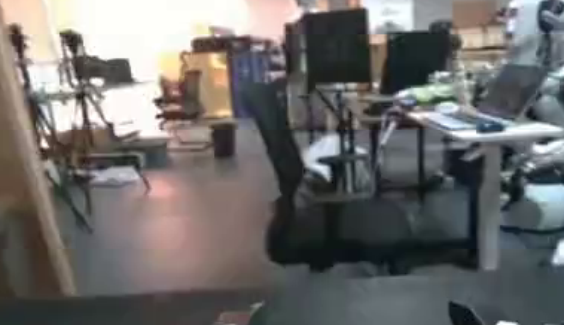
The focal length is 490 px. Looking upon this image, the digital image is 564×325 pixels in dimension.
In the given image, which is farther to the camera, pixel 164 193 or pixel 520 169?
pixel 164 193

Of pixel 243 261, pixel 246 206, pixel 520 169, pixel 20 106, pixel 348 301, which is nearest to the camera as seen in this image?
pixel 348 301

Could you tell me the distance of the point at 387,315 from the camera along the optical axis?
566mm

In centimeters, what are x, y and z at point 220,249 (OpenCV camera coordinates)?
(-37.5, 55.0, 308.4)

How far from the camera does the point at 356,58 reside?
98.78 inches

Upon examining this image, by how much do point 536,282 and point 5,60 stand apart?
3.675 feet

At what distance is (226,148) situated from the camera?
5765 millimetres

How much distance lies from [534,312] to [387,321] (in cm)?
17.5

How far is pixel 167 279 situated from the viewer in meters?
2.745

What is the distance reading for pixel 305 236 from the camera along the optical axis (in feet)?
5.688

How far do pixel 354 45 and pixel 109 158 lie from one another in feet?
10.664

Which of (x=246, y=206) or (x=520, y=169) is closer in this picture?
(x=520, y=169)

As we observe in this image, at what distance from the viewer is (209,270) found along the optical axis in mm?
2813

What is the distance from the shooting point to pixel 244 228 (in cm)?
339.5

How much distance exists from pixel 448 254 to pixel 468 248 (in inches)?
4.99

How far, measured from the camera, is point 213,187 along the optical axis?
175.01 inches

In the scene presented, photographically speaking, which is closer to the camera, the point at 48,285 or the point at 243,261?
the point at 48,285

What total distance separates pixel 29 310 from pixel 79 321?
0.092m

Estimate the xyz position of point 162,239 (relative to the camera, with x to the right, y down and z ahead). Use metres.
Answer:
(-0.785, 0.516, 3.321)

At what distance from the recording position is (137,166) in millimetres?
5008

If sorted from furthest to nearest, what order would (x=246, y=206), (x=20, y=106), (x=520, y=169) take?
1. (x=246, y=206)
2. (x=520, y=169)
3. (x=20, y=106)

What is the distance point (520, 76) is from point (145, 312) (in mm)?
1743

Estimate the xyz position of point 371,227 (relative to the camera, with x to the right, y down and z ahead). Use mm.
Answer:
(335, 242, 1778)
